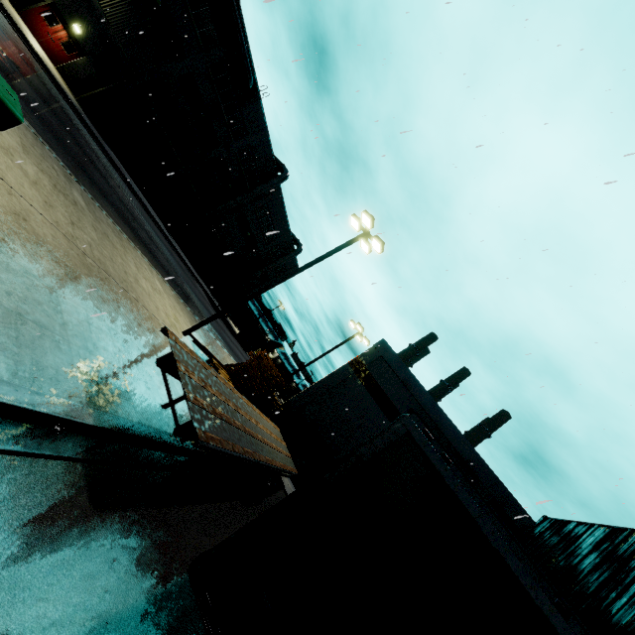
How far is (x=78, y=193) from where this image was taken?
10680mm

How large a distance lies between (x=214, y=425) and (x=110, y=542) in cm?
198

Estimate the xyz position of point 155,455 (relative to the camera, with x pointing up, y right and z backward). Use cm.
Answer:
(-275, -322, -630)

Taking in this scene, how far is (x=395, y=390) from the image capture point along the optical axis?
23.0 metres

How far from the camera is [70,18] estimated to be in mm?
21719

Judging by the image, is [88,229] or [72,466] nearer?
[72,466]

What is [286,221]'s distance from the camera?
46562 millimetres

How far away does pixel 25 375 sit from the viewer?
3977 millimetres

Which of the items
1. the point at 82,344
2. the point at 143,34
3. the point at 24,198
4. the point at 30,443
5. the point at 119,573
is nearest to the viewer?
the point at 30,443

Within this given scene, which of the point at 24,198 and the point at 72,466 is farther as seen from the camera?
the point at 24,198

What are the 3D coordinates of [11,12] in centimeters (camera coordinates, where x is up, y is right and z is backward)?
(1772, -1777, -1844)

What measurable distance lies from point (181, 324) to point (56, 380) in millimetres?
10378

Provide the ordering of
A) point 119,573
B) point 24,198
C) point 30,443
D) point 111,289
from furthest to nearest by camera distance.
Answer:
point 111,289, point 24,198, point 119,573, point 30,443

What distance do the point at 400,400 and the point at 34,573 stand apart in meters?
21.7

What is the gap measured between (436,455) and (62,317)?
6.25m

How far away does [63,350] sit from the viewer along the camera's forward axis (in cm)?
500

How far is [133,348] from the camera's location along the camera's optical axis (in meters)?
7.73

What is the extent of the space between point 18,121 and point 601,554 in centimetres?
1514

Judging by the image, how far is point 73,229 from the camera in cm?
838

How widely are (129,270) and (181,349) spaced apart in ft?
24.3

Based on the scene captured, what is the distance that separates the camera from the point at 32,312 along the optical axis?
4.82 metres

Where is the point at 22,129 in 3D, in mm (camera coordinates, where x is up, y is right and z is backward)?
(5288, -8302, -8930)
